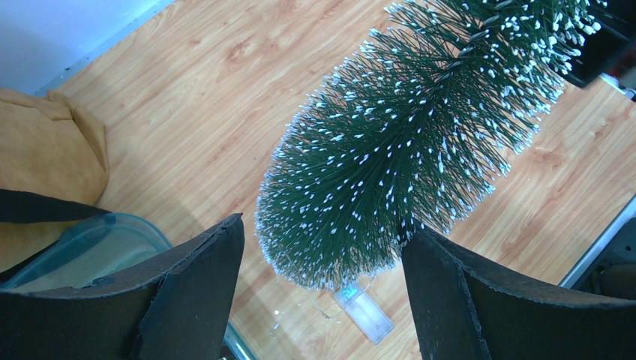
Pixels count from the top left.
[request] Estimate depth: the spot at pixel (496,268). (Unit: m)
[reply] Looks like 0.089 meters.
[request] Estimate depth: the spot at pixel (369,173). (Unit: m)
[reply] Looks like 0.127 meters.
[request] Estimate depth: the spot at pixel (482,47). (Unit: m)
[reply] Looks like 0.105 meters.
